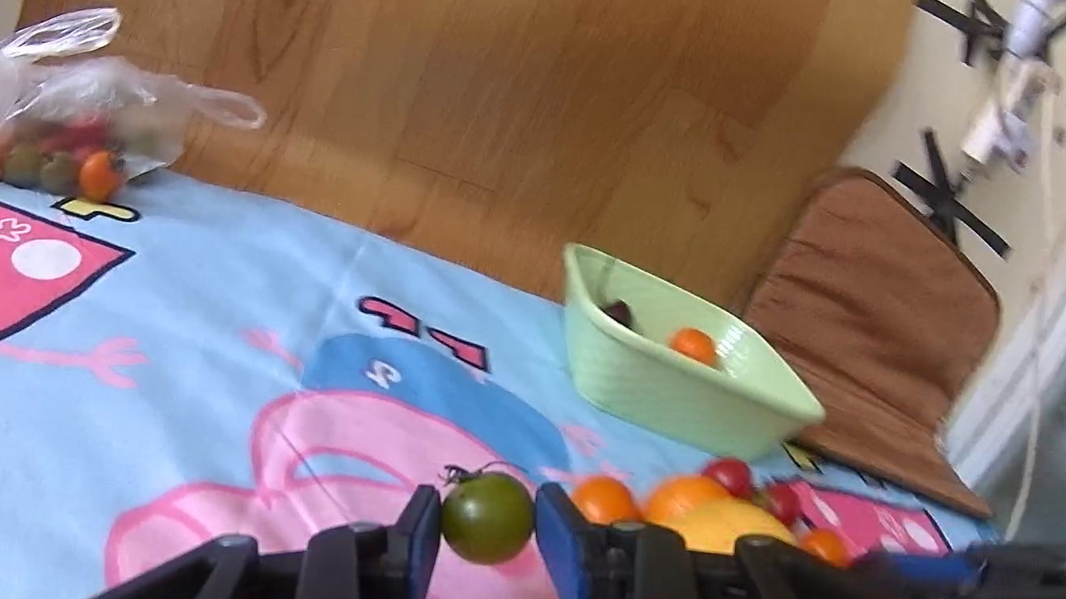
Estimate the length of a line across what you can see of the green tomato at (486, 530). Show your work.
Physical size ≈ 2.6 cm
Opposite edges: (484, 565), (490, 468)
Apparent size = √((490 - 484)² + (565 - 468)²) = 97 px
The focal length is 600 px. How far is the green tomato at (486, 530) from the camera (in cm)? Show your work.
Depth = focal length × physical size / apparent size = 600 × 2.6 / 97 = 16.1 cm
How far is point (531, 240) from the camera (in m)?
0.502
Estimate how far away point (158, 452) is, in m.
0.182
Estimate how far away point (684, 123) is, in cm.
44.7
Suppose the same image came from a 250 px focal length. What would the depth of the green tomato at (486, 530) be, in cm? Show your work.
Depth = focal length × physical size / apparent size = 250 × 2.6 / 97 = 6.7 cm
